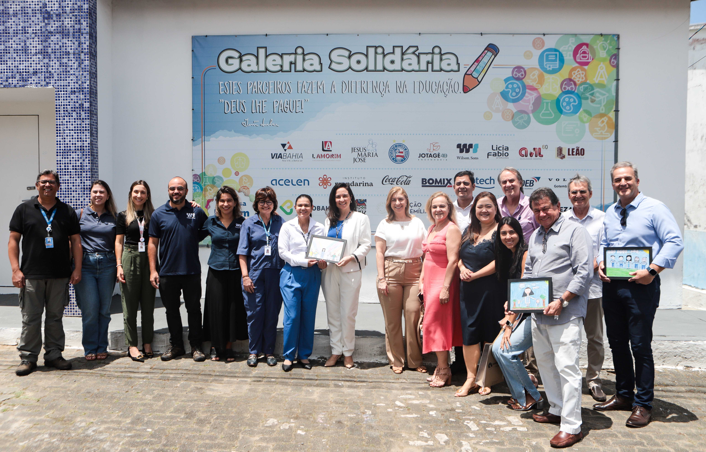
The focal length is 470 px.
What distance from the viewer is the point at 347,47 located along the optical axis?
22.1 ft

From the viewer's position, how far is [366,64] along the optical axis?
6.72 metres

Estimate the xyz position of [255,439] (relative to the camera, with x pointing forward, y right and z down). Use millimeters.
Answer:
(3254, -682, 1493)

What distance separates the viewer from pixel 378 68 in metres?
6.71

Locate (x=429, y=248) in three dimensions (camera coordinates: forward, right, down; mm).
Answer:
(4383, 723, 215)

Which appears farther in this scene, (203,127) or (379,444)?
(203,127)

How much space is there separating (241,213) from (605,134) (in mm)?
5224

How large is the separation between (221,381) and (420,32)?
5.31 m

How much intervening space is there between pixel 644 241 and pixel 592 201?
10.6 feet

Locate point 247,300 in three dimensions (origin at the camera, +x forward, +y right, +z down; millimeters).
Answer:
(4809, -1090, 773)

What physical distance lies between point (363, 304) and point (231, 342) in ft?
7.70

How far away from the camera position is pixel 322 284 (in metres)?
4.89

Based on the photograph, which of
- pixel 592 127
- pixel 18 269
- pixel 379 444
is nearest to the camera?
pixel 379 444

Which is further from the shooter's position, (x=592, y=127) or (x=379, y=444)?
(x=592, y=127)

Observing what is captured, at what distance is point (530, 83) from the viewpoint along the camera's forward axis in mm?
6695

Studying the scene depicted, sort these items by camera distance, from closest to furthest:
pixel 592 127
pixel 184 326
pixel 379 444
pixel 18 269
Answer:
pixel 379 444
pixel 18 269
pixel 184 326
pixel 592 127

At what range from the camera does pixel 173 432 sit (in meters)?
3.34

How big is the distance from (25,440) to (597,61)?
7.71 m

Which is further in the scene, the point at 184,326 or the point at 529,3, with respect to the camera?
the point at 529,3

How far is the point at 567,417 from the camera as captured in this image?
3246 mm

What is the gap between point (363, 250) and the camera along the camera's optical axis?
4.75 metres

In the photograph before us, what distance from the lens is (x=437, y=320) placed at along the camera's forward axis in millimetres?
4344

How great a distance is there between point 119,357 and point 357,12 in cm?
546
